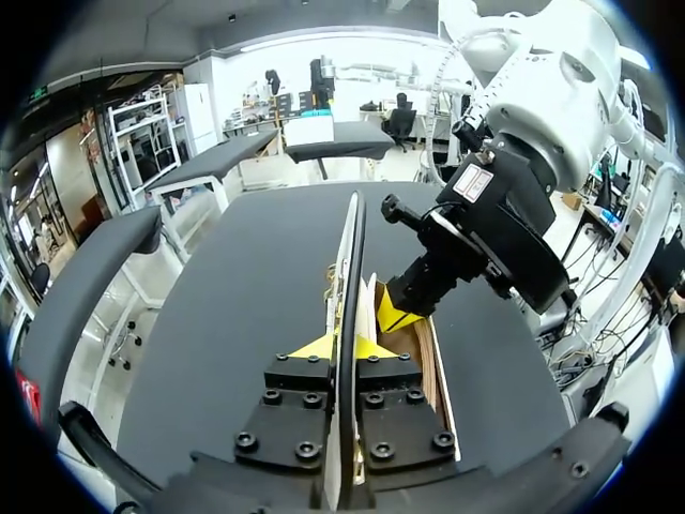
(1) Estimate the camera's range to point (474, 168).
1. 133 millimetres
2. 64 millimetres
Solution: 1
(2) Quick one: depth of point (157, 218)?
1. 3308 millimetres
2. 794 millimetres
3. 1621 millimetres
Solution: 2
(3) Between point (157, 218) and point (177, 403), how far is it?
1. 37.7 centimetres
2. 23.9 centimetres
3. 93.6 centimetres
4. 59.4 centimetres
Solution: 3
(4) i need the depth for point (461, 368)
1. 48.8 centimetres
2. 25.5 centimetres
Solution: 2
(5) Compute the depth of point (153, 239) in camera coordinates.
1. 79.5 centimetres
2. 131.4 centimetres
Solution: 1
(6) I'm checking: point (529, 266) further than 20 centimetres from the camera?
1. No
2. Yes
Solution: 1
